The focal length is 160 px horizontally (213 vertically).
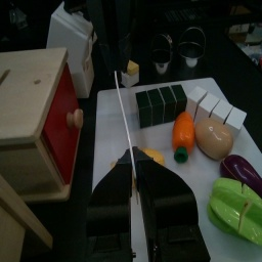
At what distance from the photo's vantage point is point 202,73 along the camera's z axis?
363 mm

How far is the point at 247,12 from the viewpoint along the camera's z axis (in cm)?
50.1

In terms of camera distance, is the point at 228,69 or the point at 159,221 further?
the point at 228,69

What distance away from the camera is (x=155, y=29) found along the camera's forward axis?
510 mm

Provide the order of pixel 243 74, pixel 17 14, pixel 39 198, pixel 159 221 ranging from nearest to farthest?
pixel 159 221
pixel 39 198
pixel 243 74
pixel 17 14

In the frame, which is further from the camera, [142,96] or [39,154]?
[142,96]

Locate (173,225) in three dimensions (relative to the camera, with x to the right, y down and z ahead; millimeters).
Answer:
(19, 31, 71)

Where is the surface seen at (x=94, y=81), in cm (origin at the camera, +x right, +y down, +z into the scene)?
(-9.1, -9.5, 40.1)

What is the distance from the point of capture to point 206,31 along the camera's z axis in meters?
0.489

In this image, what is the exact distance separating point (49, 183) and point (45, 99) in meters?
0.089

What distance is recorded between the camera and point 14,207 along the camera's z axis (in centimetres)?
14.7

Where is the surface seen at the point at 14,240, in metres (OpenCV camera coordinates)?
(-0.107, 0.075, 0.147)

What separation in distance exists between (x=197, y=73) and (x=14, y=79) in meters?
0.349

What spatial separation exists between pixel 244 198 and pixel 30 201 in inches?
10.82

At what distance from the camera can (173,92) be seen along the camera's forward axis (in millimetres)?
267

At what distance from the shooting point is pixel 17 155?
0.188 m

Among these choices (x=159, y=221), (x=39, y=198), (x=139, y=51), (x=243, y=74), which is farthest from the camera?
(x=139, y=51)

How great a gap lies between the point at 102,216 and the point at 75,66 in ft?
1.008

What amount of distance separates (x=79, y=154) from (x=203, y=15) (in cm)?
52.5

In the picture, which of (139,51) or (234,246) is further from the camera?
(139,51)

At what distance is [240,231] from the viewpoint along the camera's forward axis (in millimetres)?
164

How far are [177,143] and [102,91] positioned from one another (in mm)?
208

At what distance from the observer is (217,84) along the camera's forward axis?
1.113 feet
